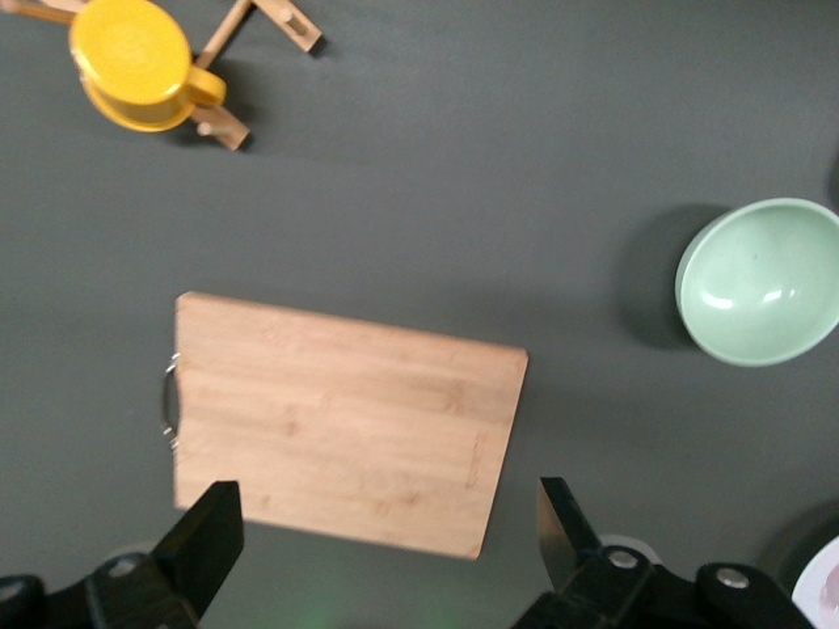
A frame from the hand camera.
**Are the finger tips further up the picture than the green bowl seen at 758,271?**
No

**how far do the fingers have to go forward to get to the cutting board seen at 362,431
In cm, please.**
~33.1 cm

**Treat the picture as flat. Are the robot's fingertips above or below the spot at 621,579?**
Above

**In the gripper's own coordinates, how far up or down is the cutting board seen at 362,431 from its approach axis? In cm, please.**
Down: 7.7 cm

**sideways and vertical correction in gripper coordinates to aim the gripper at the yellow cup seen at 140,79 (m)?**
Left: 0.175 m and up: 0.205 m

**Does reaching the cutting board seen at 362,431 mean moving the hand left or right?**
Left

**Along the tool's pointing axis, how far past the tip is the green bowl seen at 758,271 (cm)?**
~28.5 cm

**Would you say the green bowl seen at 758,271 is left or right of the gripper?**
Right

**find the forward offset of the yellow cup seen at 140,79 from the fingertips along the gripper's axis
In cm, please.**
~18.4 cm

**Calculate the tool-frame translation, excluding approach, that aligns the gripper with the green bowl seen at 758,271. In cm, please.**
Right: 30.2 cm and up: 8.0 cm

